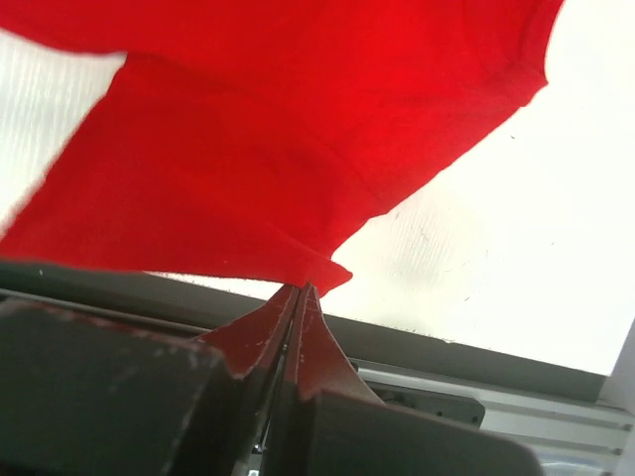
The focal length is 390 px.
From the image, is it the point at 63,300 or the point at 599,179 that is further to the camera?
the point at 599,179

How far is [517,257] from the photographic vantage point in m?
0.33

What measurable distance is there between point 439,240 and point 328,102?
133 millimetres

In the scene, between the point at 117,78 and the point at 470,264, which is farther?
the point at 470,264

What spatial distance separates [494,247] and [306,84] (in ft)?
0.65

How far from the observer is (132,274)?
262 millimetres

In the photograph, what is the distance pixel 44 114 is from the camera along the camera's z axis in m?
0.23

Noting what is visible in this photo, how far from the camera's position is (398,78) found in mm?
273

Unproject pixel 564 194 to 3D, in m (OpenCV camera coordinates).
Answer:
(0.212, -0.041, 0.330)

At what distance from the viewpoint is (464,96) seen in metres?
0.28

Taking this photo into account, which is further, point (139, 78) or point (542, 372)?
point (542, 372)

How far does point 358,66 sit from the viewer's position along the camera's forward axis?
26.6 cm

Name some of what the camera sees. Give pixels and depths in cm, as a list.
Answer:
- red cloth (278, 129): 27.1 cm

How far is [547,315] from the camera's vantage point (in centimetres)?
34.0

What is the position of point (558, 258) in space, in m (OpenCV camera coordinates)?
(0.209, 0.013, 0.335)

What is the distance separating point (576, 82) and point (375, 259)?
0.749ft

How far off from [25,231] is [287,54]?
0.20 m

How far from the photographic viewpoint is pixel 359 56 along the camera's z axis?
264mm
